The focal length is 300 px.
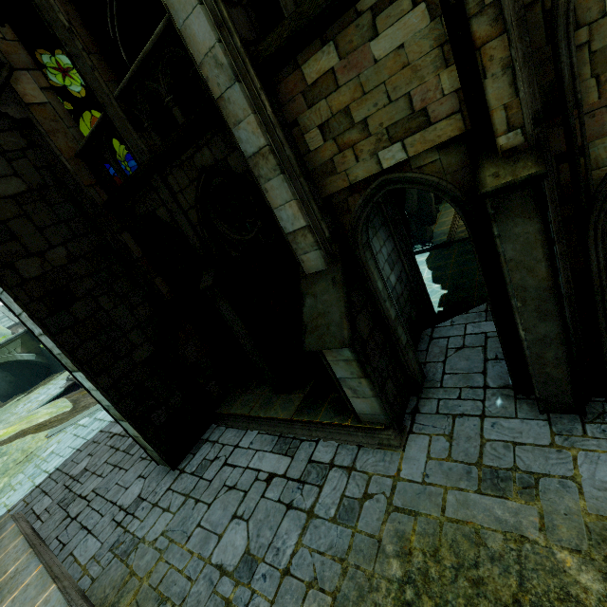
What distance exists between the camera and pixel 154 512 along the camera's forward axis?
7.26m

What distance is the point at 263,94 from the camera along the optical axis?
432 centimetres

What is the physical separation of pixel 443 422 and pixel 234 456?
5026 mm

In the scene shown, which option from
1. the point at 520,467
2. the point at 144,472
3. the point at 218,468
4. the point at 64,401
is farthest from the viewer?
the point at 64,401

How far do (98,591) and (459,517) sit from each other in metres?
7.14

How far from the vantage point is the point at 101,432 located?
1275 centimetres

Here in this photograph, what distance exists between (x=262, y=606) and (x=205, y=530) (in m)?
2.13

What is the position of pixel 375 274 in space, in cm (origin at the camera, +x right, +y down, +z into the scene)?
(135, -55, 572)

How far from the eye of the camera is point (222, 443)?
27.3ft

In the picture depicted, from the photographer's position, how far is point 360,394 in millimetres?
5867

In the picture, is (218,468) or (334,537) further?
(218,468)

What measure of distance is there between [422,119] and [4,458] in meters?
21.7

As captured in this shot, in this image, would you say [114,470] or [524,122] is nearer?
[524,122]

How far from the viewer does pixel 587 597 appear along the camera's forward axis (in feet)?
10.5

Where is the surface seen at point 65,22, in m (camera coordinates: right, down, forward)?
(-4.27, -5.06, 5.46)

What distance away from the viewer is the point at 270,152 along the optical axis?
4566mm

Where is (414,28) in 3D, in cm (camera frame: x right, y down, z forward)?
(127, -313, 346)

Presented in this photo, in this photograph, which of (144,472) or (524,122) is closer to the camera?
(524,122)

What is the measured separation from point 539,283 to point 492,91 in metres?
2.39

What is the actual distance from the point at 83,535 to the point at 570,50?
12.7m

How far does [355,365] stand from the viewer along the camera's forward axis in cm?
550

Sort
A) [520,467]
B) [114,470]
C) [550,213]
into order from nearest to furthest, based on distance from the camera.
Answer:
[550,213] → [520,467] → [114,470]

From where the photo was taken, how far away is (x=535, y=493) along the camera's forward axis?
4168mm
